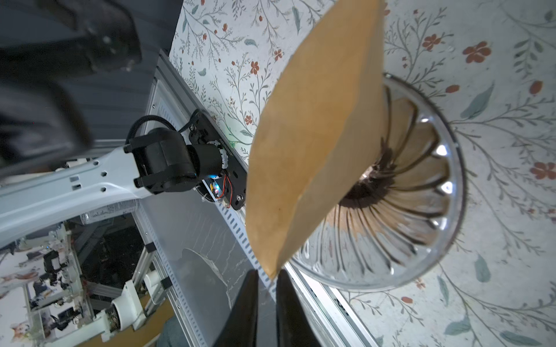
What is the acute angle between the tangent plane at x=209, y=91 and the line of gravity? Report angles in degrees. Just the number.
90
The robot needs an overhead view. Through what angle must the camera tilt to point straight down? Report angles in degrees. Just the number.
35
